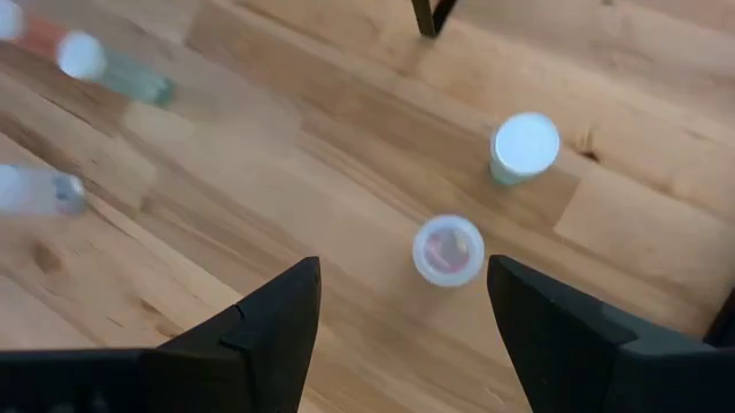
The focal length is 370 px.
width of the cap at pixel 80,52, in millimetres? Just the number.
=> 29
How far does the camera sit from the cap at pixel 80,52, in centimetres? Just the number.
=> 21.5
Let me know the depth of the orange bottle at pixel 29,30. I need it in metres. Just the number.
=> 0.243
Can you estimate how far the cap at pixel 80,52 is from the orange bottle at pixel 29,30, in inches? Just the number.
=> 2.7
